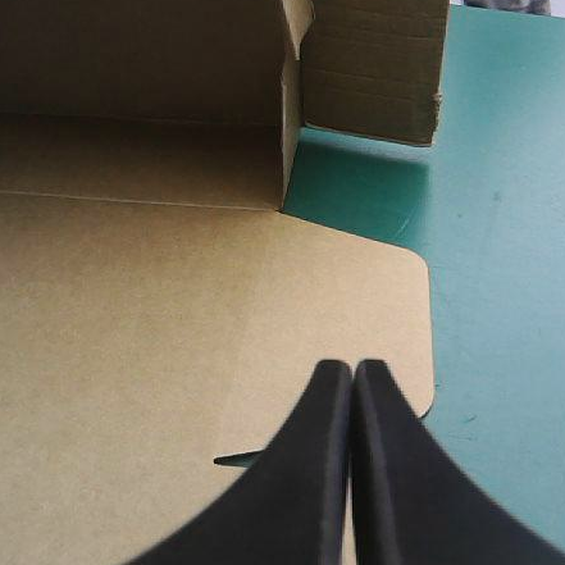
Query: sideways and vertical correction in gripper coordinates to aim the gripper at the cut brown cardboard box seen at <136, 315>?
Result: 11.3 centimeters to the left, 8.6 centimeters down
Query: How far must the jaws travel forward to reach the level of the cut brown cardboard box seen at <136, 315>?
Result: 19.9 centimeters
